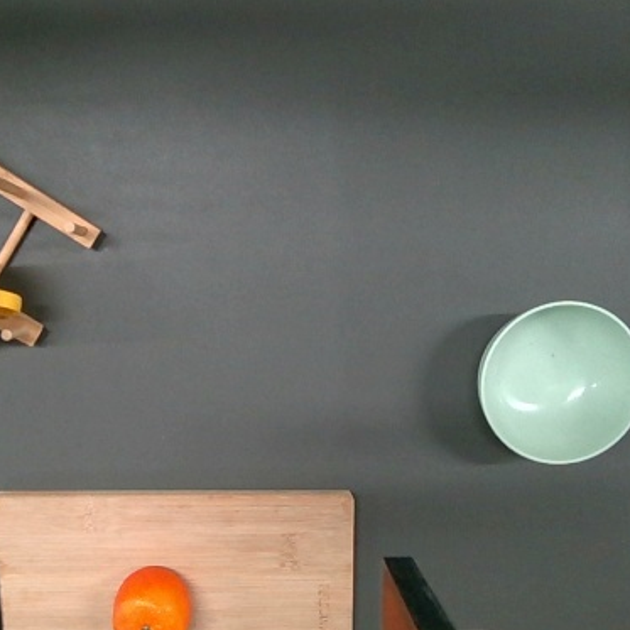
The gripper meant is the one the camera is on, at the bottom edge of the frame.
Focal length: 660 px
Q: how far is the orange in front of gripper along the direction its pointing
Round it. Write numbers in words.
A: thirty-seven centimetres
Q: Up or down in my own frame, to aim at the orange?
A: down
